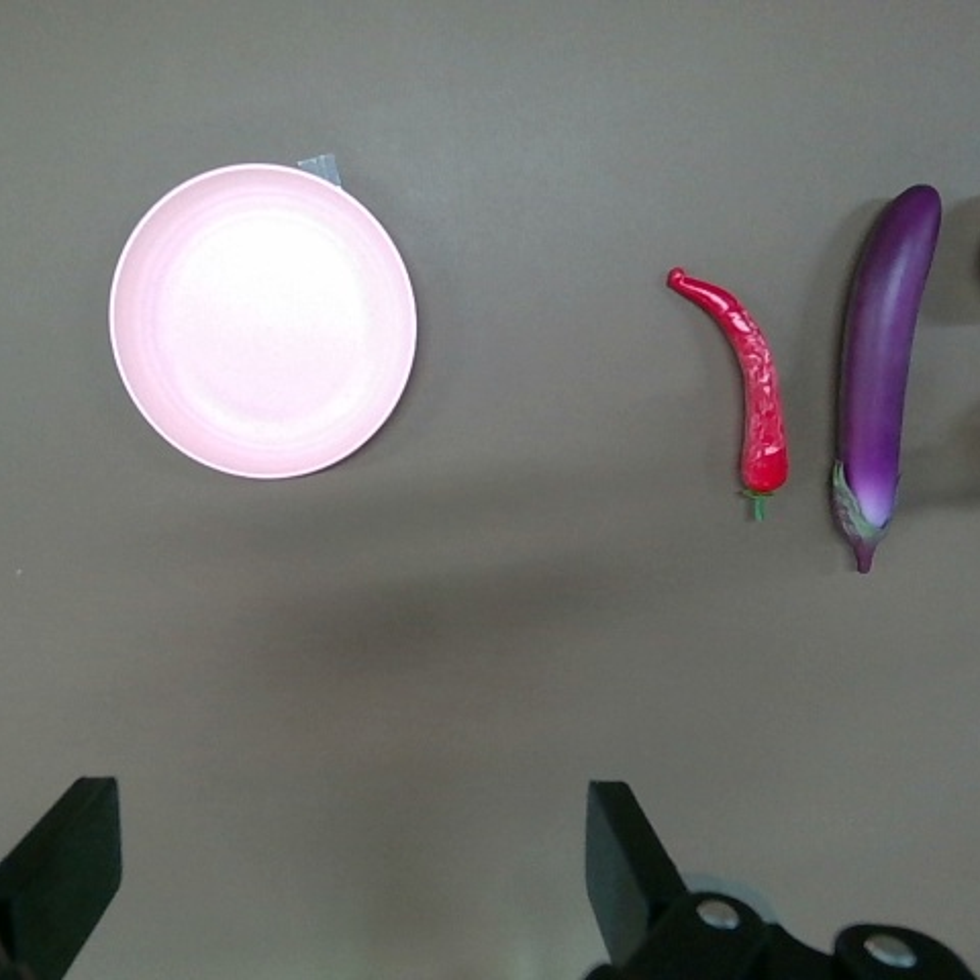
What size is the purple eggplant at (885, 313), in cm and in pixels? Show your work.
Actual size ≈ 22.6 cm
Opposite edges: (849, 539), (905, 190)
Size in the image = √((905 - 849)² + (539 - 190)²) = 353 px
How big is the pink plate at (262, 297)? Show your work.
Actual size ≈ 19.7 cm
Opposite edges: (263, 166), (263, 476)
Size in the image = 476 - 166 = 310 px
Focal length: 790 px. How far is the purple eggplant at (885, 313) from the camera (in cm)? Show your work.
Depth = focal length · actual size / size in the image = 790 · 22.6 / 353 = 50.6 cm
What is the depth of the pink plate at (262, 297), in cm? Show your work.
Depth = focal length · actual size / size in the image = 790 · 19.7 / 310 = 50.2 cm
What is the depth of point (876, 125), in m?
0.499
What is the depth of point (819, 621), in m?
0.569
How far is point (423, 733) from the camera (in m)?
0.591
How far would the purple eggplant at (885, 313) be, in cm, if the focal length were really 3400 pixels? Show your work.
Depth = focal length · actual size / size in the image = 3400 · 22.6 / 353 = 217.7 cm
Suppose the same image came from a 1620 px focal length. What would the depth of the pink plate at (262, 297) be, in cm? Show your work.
Depth = focal length · actual size / size in the image = 1620 · 19.7 / 310 = 102.9 cm
